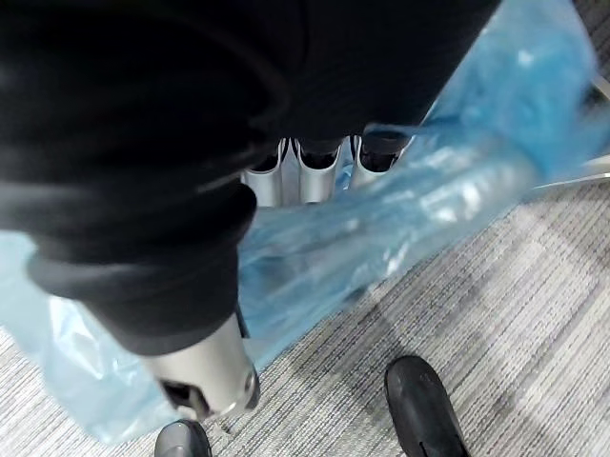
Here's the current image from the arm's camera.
closer to camera (the spot at pixel (17, 29) vs the spot at pixel (303, 100)) ... the spot at pixel (17, 29)
the spot at pixel (102, 318) depth from viewpoint ... 6.1 cm
depth reading for the spot at pixel (381, 348) ... 42.2 cm
the spot at pixel (255, 384) behind the spot at pixel (339, 112) (depth) ... 2.7 cm
the spot at pixel (414, 65) camera depth ... 6.1 cm
range the spot at pixel (339, 112) to the spot at pixel (414, 65) ... 1.8 cm
